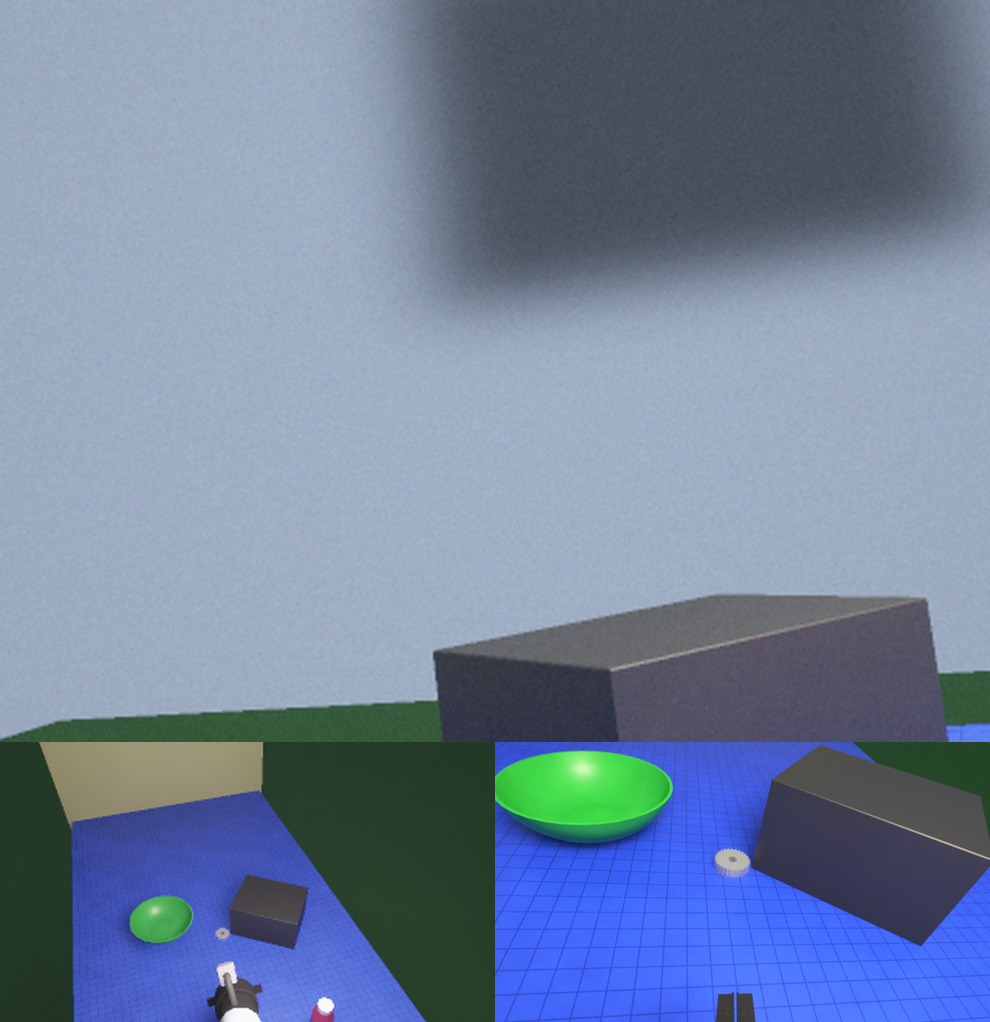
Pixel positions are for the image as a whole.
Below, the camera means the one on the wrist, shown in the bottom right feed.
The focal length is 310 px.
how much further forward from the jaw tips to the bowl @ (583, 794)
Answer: Still 267 millimeters.
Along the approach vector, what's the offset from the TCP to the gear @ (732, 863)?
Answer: I'd say 192 millimeters.
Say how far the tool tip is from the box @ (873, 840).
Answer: Around 186 millimeters to the box @ (873, 840).
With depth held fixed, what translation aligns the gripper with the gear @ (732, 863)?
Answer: Shift 2 millimeters to the left and 47 millimeters up.
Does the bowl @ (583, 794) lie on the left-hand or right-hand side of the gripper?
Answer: left
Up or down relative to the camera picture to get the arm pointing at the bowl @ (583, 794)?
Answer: It has to go up to point at the bowl @ (583, 794).
